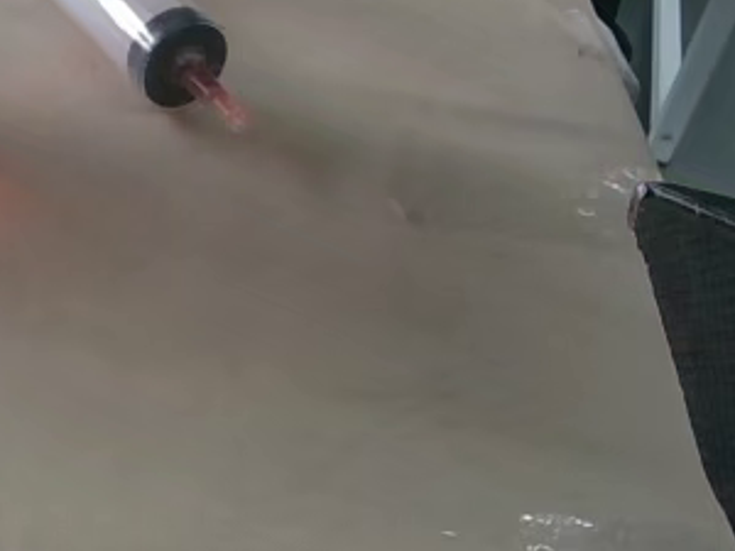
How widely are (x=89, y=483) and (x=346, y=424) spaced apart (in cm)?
6.0

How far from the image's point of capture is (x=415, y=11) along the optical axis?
1.273 ft

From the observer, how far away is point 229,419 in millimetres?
233

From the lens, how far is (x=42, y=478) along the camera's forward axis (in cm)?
21.5

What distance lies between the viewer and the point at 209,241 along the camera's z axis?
280 mm

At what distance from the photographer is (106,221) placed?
0.280 m

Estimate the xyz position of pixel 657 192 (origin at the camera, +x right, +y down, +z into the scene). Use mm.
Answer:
(27, -8, 96)

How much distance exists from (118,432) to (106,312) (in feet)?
0.129

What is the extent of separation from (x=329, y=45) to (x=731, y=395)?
0.962 feet

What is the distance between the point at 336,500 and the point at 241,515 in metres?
0.021

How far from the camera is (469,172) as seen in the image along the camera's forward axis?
315 mm

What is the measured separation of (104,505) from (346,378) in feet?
0.217

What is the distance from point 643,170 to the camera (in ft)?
1.120

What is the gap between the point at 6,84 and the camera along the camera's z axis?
31.7 centimetres

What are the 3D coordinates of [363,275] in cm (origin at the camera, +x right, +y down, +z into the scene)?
(-0.1, 0.0, 27.6)

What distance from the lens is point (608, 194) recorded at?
32.3cm

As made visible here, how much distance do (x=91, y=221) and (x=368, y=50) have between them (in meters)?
0.134

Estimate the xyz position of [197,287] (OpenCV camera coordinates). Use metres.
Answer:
(-0.046, 0.004, 0.266)

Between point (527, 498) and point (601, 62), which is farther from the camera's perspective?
point (601, 62)

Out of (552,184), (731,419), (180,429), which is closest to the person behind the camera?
(731,419)

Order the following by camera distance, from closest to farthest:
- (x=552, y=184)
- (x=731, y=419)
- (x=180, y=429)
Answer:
(x=731, y=419), (x=180, y=429), (x=552, y=184)

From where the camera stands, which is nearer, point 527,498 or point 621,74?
point 527,498

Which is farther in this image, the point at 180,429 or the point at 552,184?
the point at 552,184
